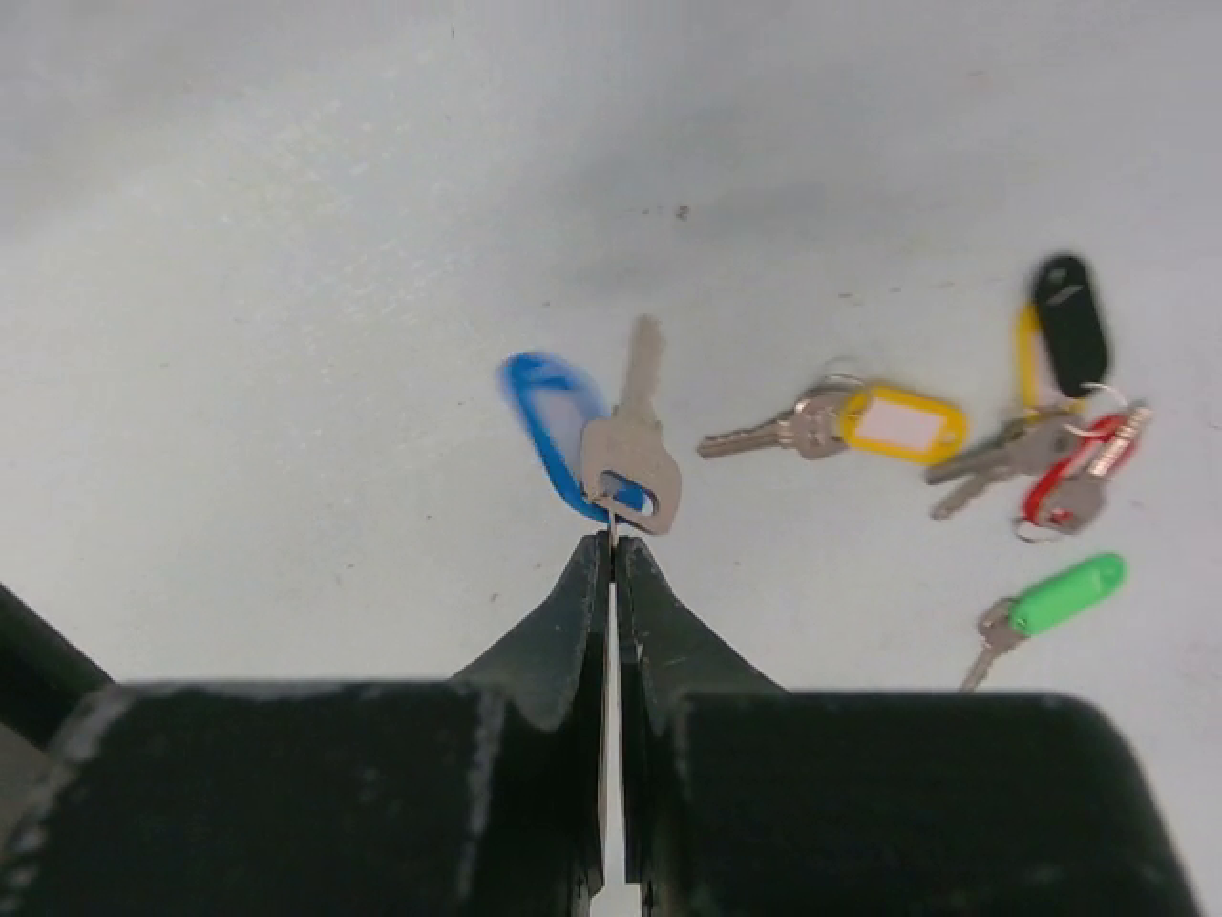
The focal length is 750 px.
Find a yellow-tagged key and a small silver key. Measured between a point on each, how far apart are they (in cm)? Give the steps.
Yellow-tagged key: at (892, 421), depth ≈ 24.4 cm
Small silver key: at (995, 629), depth ≈ 29.9 cm
Difference across the image ≈ 10.2 cm
Depth difference = 29.9 − 24.4 = 5.5 cm
Total distance = √(difference across the image² + depth difference²) = √(10.2² + 5.5²) = 11.6 cm
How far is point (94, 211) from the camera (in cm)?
19.0
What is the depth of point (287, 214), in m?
0.196
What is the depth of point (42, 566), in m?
0.239
